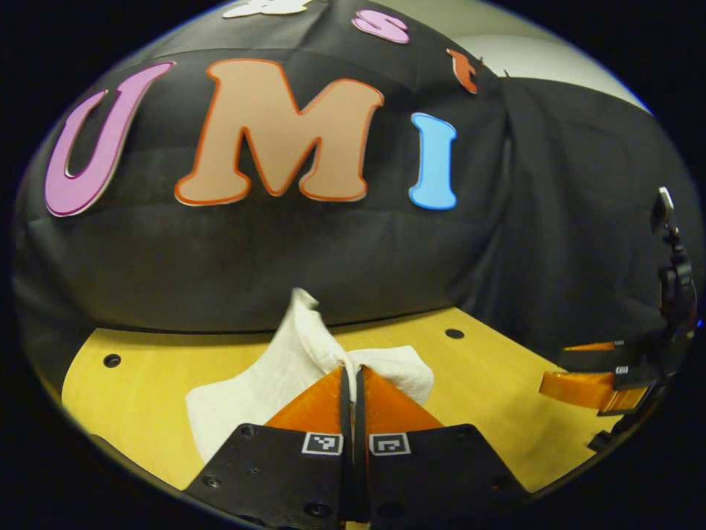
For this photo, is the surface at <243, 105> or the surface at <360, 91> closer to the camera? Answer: The surface at <243, 105> sits closer.
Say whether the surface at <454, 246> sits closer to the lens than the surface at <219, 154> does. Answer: no
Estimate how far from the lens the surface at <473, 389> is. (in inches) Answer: Its depth is about 13.4 inches.
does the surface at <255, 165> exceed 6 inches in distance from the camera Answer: yes
